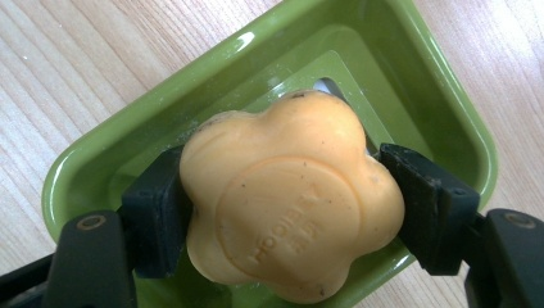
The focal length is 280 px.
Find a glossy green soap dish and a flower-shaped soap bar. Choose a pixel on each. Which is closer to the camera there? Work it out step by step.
Glossy green soap dish: at (354, 45), depth ≈ 10.2 cm
Flower-shaped soap bar: at (297, 199), depth ≈ 6.0 cm
Depths: 6.0 < 10.2
Closer: flower-shaped soap bar
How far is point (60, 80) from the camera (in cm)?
11.2
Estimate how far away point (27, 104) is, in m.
0.111
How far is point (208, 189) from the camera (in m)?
0.063
